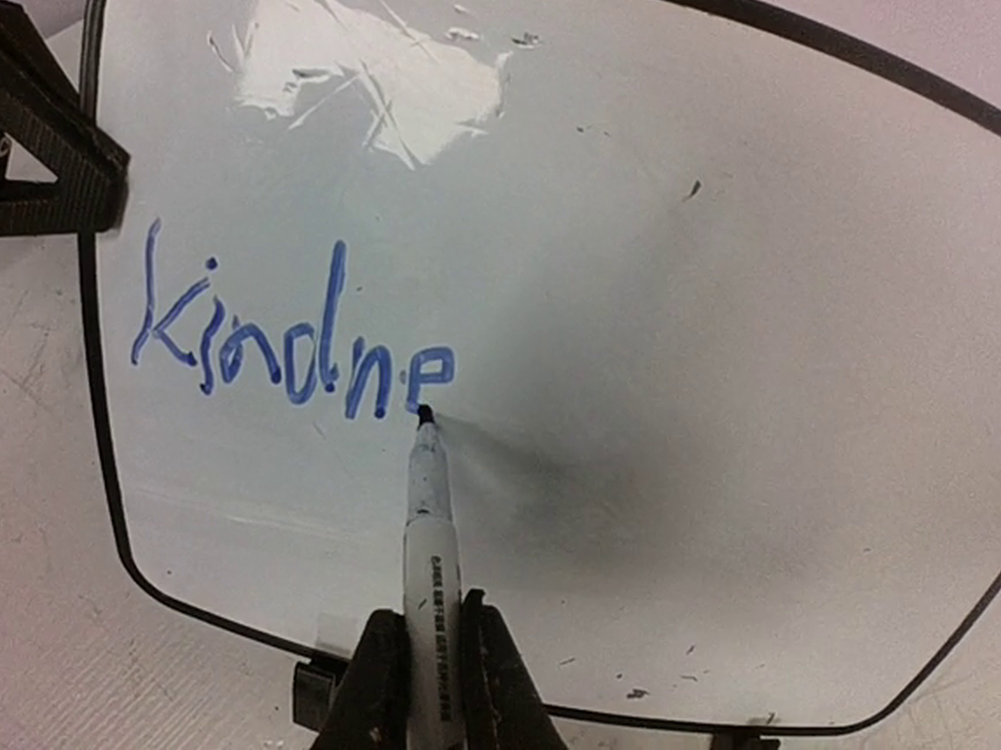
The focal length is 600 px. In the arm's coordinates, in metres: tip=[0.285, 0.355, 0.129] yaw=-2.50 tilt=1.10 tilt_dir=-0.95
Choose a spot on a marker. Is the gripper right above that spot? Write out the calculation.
Marker: at (430, 523)
Where the gripper would land: (443, 636)
Error right in the picture ≈ -0.002 m
Error up in the picture ≈ 0.020 m
Picture right, in the arm's axes = (cos(yaw), sin(yaw)) = (cos(-2.50), sin(-2.50)) = (-0.801, -0.598)
Picture up, in the arm's axes = (-sin(yaw), cos(yaw)) = (0.598, -0.801)
Move = error right × picture right + error up × picture up = -0.002 × (-0.801, -0.598) + 0.020 × (0.598, -0.801) = (0.014, -0.015) m
New position = tip + move = (0.285, 0.355) + (0.014, -0.015) = (0.299, 0.340) m
Length of the move = √(0.014² + (-0.015)²) = 0.021 m
Lined up (within 0.02 m)? 0.021 ≥ 0.02, so no
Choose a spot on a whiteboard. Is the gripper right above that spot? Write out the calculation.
Whiteboard: at (671, 226)
Where the gripper would land: (443, 636)
Error right in the picture ≈ 0.043 m
Error up in the picture ≈ 0.068 m
Picture right, in the arm's axes = (cos(yaw), sin(yaw)) = (cos(-2.50), sin(-2.50)) = (-0.801, -0.598)
Picture up, in the arm's axes = (-sin(yaw), cos(yaw)) = (0.598, -0.801)
Move = error right × picture right + error up × picture up = 0.043 × (-0.801, -0.598) + 0.068 × (0.598, -0.801) = (0.006, -0.080) m
New position = tip + move = (0.285, 0.355) + (0.006, -0.080) = (0.291, 0.275) m
Length of the move = √(0.006² + (-0.080)²) = 0.080 m
Lined up (within 0.02 m)? 0.080 ≥ 0.02, so no
